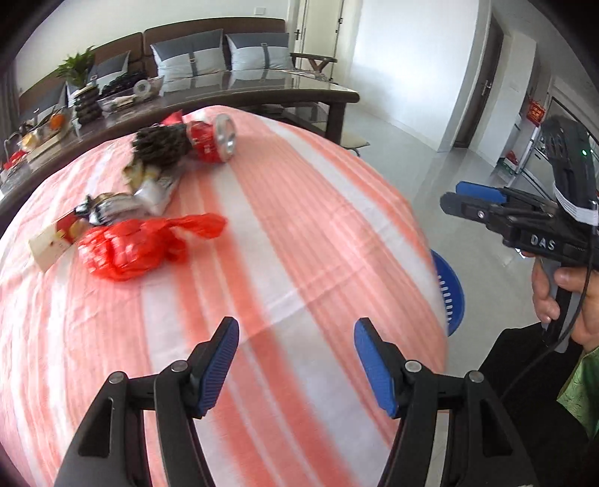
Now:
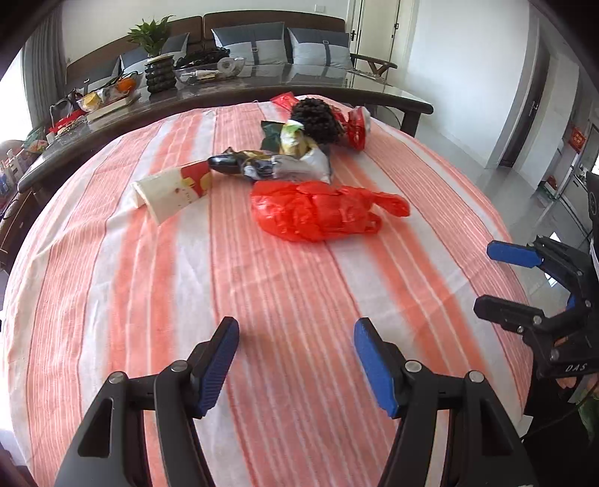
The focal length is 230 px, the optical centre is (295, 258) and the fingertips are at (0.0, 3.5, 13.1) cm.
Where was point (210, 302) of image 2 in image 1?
[62, 338]
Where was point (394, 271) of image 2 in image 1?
[194, 301]
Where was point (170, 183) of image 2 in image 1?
[47, 238]
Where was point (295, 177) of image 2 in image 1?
[124, 216]
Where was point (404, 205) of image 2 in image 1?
[206, 227]
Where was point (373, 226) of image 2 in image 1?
[178, 254]
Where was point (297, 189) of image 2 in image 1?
[104, 234]
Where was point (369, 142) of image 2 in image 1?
[240, 150]
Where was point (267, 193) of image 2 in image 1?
[86, 242]
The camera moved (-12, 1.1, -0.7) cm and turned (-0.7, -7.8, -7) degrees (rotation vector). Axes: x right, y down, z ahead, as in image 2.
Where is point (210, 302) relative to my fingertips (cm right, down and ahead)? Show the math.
In image 1: (62, 338)
Lens distortion: too large to triangulate
Depth ~ 12.9 cm
Right of the camera ~ -5.1 cm
Down from the camera ~ 2.6 cm
Offset = (right, down, depth) - fingertips = (-5.1, 2.6, 12.9) - (0.0, 3.5, 13.1) = (-5.1, -0.9, -0.2) cm
If I closed now, would that point be between the fingertips? no
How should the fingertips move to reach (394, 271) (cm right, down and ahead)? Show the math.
In image 1: (194, 301)
Lens distortion: too large to triangulate
Depth ~ 15.3 cm
Right of the camera ~ 7.0 cm
Down from the camera ~ 0.9 cm
Offset = (right, down, depth) - fingertips = (7.0, 0.9, 15.3) - (0.0, 3.5, 13.1) = (7.0, -2.6, 2.2) cm
If I closed now, would that point be between the fingertips? no
